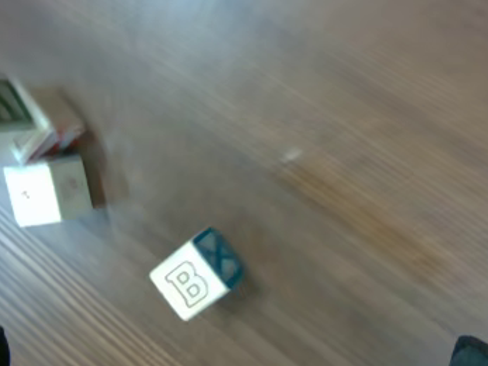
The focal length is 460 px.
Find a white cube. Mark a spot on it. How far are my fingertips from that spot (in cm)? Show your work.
Where the fingertips would meet: at (228, 358), depth ≈ 9.5 cm
White cube: at (47, 183), depth ≈ 23.3 cm
Ahead = object depth − fingertip depth = 23.3 − 9.5 = 13.8 cm
Right of the fingertips ≈ -9.3 cm
Down from the fingertips ≈ -3.8 cm
Total distance = √(ahead² + right² + down²) = √(13.8² + (-9.3)² + (-3.8)²) = 17.1 cm
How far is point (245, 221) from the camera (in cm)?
23.6
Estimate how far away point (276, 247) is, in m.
0.233
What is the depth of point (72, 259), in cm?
27.6
